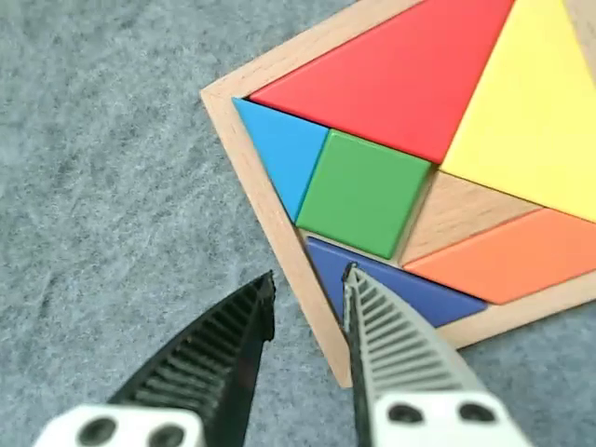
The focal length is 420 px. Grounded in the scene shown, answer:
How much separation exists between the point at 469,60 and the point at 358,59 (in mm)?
34

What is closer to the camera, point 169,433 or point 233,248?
point 169,433

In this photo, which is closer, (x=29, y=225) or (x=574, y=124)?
(x=574, y=124)

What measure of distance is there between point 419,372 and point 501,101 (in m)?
0.090

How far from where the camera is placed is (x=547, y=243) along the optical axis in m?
0.134

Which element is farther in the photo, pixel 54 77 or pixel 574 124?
pixel 54 77

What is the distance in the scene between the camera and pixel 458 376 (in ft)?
0.273

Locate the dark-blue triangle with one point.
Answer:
[400, 290]

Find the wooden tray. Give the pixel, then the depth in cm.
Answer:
[272, 219], 14.9 cm

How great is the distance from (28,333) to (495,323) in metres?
0.188

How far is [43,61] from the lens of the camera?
16.3 centimetres

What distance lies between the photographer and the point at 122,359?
0.586ft

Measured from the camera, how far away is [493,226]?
13.6cm

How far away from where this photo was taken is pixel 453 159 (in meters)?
0.135

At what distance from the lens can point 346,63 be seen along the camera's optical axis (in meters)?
0.136

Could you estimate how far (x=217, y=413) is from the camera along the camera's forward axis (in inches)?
3.11

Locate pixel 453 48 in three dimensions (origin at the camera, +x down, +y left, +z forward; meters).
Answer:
(-0.054, -0.048, 0.130)

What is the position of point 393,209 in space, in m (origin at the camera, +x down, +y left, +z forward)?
(-0.004, -0.032, 0.140)

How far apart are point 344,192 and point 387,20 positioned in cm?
5.5
